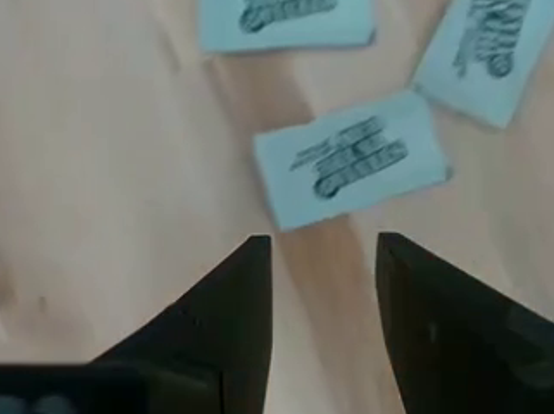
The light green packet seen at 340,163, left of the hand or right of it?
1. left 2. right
2

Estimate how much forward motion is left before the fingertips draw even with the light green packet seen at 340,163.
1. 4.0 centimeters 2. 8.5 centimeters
2

